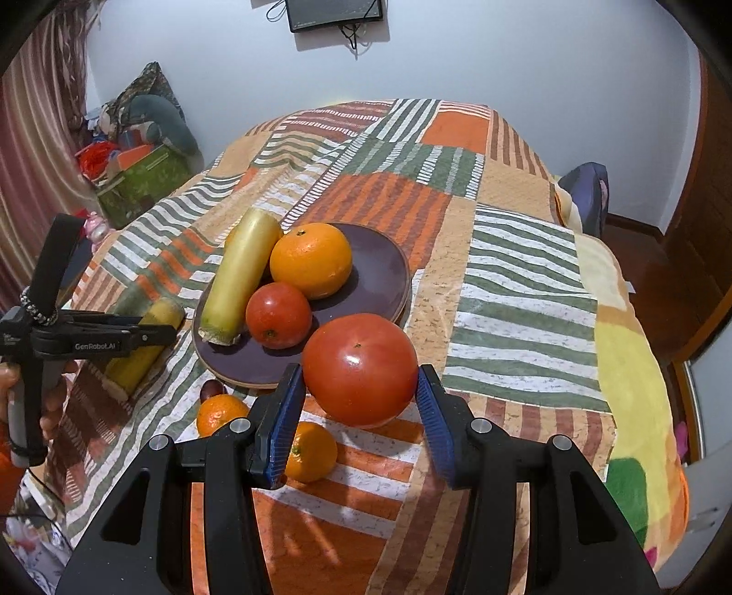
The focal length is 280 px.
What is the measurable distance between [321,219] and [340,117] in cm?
34.2

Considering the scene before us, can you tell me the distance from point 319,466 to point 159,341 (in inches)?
6.91

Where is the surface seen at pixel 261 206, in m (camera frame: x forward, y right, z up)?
(0.337, -0.125, 0.126)

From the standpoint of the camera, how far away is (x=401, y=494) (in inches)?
5.04

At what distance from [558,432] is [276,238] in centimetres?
24.8

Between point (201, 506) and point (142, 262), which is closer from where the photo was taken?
point (201, 506)

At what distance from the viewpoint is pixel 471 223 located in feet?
0.905

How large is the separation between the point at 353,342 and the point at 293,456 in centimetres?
7.1

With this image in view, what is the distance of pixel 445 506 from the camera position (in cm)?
12.1

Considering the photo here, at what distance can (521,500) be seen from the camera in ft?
0.366

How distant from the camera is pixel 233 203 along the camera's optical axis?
0.378m

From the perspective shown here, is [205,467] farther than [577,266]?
No

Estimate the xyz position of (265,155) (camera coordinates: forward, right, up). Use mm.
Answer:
(455, -172, 275)

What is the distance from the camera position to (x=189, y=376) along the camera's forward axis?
19.1cm

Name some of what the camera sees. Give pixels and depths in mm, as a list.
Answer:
- purple plate (384, 275): 230 mm
- striped cloth (517, 293): 208 mm
- mandarins (311, 451): 127 mm

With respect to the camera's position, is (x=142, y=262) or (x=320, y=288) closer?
(x=320, y=288)

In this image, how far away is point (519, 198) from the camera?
34.4 centimetres

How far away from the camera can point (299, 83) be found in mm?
997
